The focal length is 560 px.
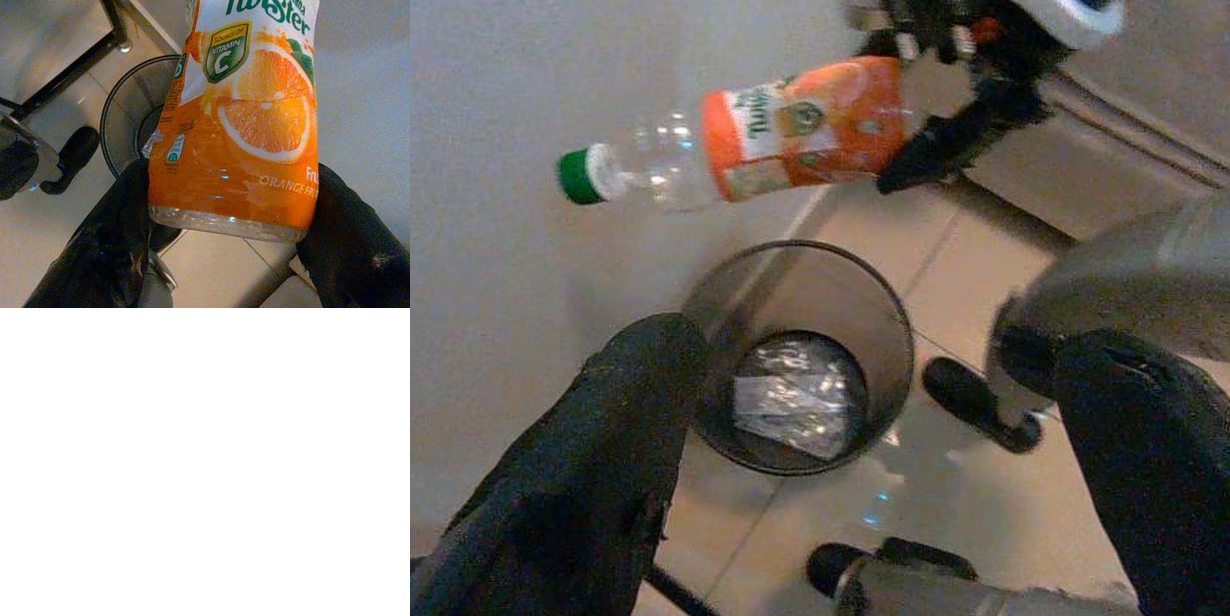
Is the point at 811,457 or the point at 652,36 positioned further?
the point at 811,457

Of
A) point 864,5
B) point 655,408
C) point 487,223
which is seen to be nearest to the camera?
point 655,408

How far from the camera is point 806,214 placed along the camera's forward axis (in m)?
0.812

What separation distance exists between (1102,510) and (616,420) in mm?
74

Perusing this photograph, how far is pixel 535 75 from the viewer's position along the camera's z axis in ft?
1.026

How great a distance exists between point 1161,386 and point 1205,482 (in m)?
0.014

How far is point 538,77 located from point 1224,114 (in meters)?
0.681

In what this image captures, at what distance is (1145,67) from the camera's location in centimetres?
60.2

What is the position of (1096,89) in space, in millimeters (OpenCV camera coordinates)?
(331, -261, 650)

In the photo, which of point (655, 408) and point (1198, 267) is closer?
point (655, 408)

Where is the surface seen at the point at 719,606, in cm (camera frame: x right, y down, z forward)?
(-13.2, 39.4, 73.7)

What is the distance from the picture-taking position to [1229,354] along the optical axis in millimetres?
289

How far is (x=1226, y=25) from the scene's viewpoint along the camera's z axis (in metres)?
0.531

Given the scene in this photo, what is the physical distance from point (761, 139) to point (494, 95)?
149 mm

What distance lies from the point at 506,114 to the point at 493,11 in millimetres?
53

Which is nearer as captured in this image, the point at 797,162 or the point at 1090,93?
the point at 797,162

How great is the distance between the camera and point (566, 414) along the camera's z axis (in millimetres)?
67

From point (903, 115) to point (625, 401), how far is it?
0.762 ft

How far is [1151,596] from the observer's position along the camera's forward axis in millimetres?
74

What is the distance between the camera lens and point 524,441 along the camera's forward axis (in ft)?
0.211

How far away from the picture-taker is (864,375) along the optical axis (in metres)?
0.772

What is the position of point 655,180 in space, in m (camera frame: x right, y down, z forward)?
(-0.090, -0.069, 0.304)

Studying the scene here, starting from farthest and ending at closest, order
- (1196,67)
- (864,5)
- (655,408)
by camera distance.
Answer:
(1196,67)
(864,5)
(655,408)
